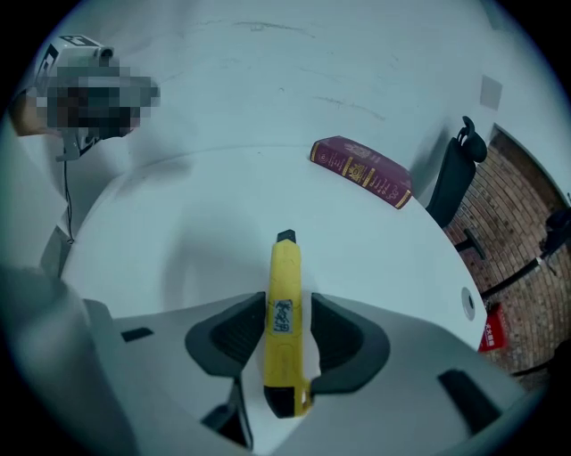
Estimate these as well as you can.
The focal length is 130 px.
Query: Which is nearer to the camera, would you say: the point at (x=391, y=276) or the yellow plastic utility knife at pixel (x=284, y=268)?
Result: The yellow plastic utility knife at pixel (x=284, y=268).
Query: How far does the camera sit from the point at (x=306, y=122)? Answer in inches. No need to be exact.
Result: Approximately 12 in.
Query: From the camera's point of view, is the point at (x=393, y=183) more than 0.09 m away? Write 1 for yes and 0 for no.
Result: 1
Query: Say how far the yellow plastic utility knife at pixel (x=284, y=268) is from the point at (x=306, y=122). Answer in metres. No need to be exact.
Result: Approximately 0.38 m.
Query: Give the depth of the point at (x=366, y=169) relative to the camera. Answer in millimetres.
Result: Approximately 227 mm.
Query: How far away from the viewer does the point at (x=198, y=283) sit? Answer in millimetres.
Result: Approximately 116 mm.
